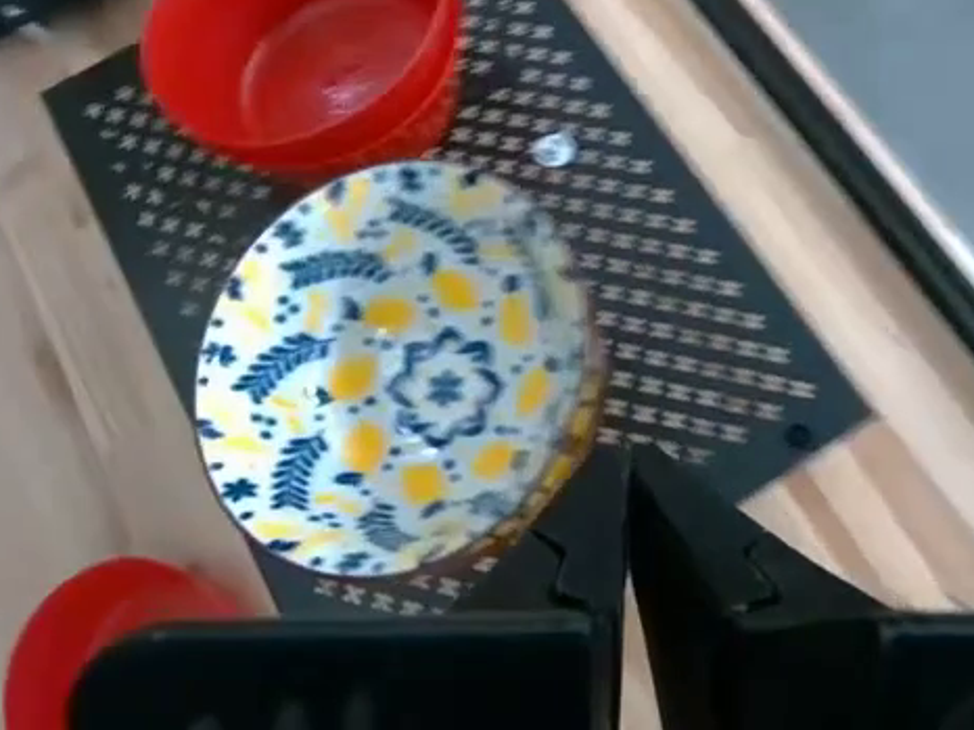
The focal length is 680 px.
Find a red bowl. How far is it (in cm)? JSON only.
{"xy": [291, 78], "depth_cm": 29.2}
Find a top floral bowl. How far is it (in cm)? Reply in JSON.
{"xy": [393, 367], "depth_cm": 23.2}
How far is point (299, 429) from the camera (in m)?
0.211
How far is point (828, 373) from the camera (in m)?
0.262
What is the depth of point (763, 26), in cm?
46.2
